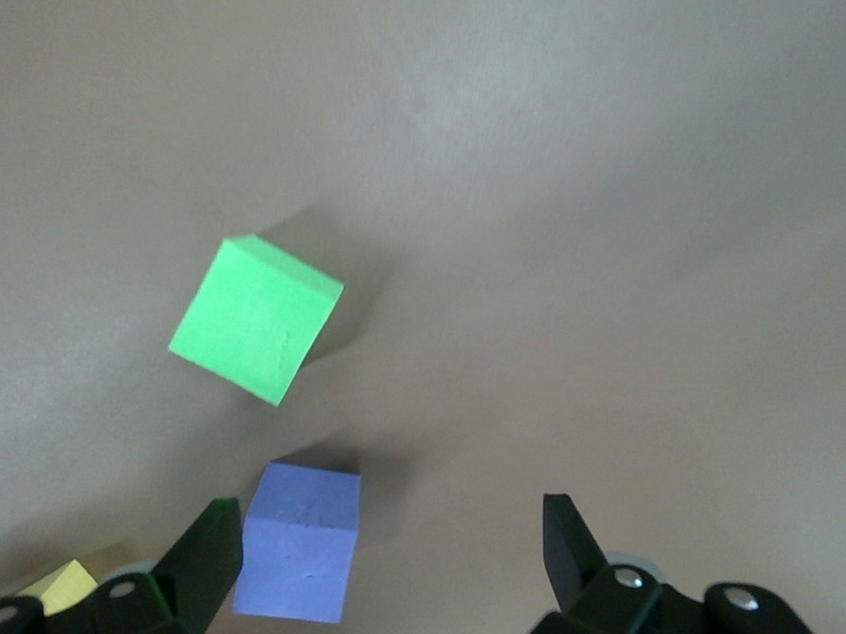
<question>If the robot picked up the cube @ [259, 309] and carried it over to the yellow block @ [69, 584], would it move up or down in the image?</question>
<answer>Down</answer>
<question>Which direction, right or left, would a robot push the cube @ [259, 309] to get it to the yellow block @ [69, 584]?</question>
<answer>Left</answer>
